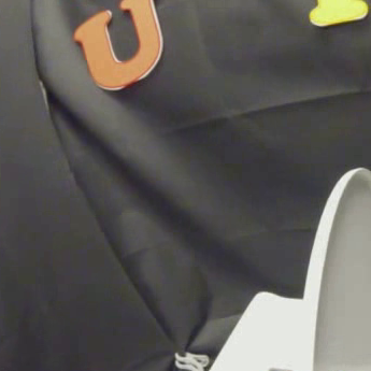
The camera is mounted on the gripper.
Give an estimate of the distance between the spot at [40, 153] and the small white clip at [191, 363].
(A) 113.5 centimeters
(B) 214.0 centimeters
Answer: A
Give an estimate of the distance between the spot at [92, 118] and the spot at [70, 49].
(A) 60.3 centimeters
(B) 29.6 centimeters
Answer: B
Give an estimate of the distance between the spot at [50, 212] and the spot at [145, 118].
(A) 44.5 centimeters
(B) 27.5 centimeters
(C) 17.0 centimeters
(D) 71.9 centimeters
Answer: A
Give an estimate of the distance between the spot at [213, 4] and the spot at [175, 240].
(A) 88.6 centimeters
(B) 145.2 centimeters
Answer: A
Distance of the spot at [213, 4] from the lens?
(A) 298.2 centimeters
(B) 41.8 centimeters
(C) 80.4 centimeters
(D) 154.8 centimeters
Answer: C
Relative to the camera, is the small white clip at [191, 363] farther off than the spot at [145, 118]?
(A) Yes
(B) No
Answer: A
